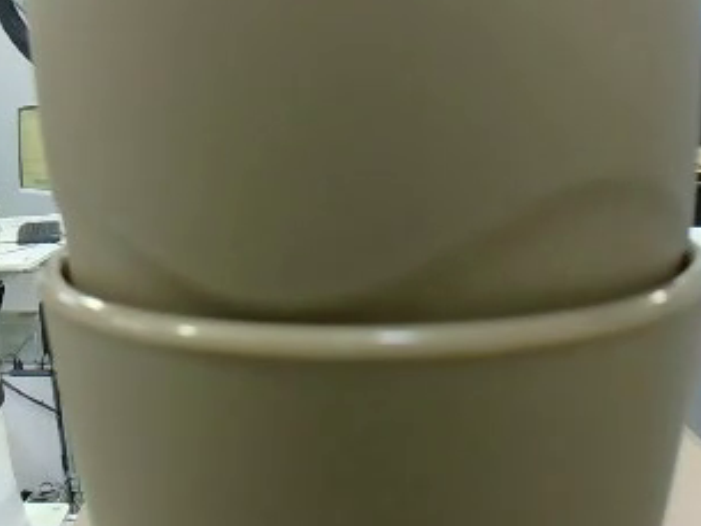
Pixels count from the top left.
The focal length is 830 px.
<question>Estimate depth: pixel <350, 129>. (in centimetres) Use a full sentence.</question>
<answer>In camera coordinates, pixel <350, 129> has a depth of 6.5 centimetres.</answer>
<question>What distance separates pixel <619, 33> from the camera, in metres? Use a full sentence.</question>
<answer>Seen from the camera, pixel <619, 33> lies at a depth of 0.068 metres.</answer>
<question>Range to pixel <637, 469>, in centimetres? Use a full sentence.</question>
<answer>Pixel <637, 469> appears at a camera distance of 7.8 centimetres.</answer>
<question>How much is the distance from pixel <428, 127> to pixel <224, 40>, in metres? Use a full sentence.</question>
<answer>The 3D distance between pixel <428, 127> and pixel <224, 40> comes to 0.018 metres.</answer>
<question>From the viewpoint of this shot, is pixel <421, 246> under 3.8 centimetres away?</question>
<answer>No.</answer>
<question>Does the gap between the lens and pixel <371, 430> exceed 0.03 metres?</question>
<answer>Yes.</answer>
